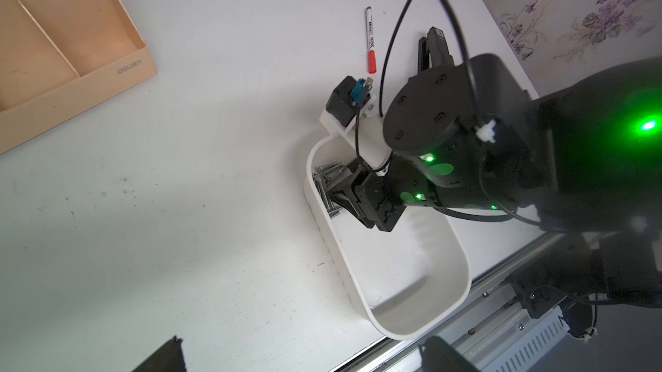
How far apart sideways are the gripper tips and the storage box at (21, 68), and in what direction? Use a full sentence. The horizontal offset in the image from the tool tip to the storage box at (21, 68) is 32.0cm to the left.
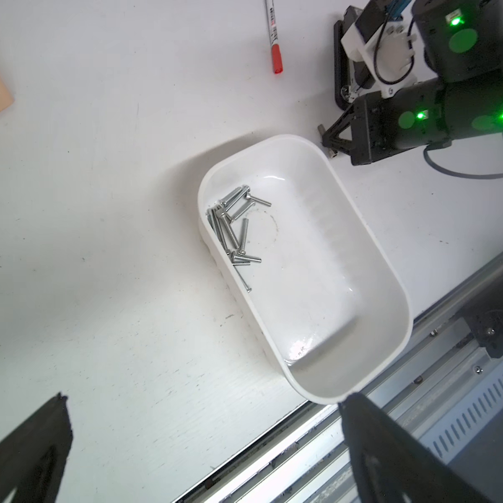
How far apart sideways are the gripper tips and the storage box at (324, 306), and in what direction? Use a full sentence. The horizontal offset in the image from the tool tip to the storage box at (324, 306) is 13.9cm to the right.
